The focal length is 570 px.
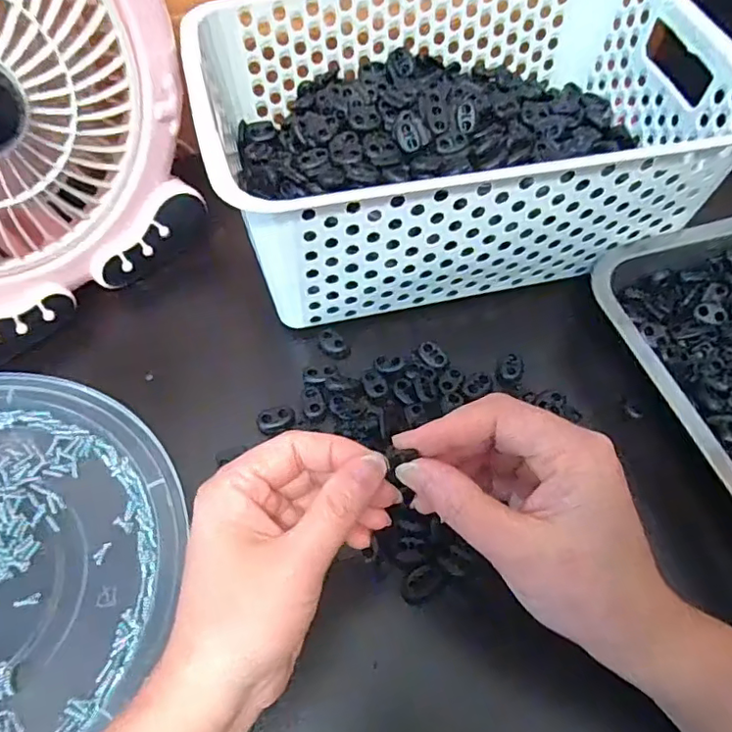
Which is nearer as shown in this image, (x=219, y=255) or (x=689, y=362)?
(x=689, y=362)

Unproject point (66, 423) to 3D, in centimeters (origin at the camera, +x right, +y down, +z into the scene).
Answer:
(-17.6, 3.5, 33.1)

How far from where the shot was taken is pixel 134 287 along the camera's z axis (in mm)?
402

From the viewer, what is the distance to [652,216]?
1.195 ft

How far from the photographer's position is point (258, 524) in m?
0.22

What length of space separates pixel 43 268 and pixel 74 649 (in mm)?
227

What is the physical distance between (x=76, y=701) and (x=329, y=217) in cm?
25.9

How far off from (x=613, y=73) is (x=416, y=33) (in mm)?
154

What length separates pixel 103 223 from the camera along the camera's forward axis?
37.6 cm

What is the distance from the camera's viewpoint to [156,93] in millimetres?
367

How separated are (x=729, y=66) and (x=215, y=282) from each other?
0.35 m

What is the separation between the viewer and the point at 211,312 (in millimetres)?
422

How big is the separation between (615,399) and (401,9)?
1.044ft

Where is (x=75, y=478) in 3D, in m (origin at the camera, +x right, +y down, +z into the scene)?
(-0.162, 0.063, 0.312)

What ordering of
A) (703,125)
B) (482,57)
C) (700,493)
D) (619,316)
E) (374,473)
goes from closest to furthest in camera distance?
(374,473)
(700,493)
(619,316)
(703,125)
(482,57)

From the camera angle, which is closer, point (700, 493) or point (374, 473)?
point (374, 473)

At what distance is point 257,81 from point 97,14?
0.436 feet

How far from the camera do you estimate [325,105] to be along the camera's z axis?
0.41 meters

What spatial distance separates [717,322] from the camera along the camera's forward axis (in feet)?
1.21

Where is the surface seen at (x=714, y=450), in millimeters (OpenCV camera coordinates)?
(175, 43, 290)

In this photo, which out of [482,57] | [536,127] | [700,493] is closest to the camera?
[700,493]

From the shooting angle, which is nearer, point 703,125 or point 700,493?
point 700,493

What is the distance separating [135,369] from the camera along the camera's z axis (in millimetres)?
408
